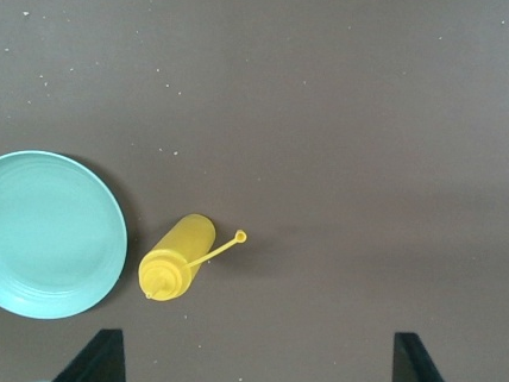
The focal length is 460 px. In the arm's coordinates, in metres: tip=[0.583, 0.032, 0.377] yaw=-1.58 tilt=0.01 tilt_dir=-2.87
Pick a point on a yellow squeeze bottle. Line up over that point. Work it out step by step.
Yellow squeeze bottle: pixel (177, 257)
Spot straight below the gripper: (280, 185)
Offset right in the picture: about -0.091 m
Offset up in the picture: about -0.044 m
Picture right, in the arm's axes = (cos(yaw), sin(yaw)) = (cos(-1.58), sin(-1.58)) = (-0.009, -1.000)
Picture up, in the arm's axes = (-sin(yaw), cos(yaw)) = (1.000, -0.009)
Move = offset right * picture right + offset up * picture up = -0.091 * (-0.009, -1.000) + (-0.044) * (1.000, -0.009) = (-0.043, 0.091) m
New position = tip + move = (0.583, 0.032) + (-0.043, 0.091) = (0.540, 0.123) m
Length of the move = sqrt((-0.043)^2 + 0.091^2) = 0.101 m
Lined up before moving (within 0.02 m)? 0.101 >= 0.02, so no
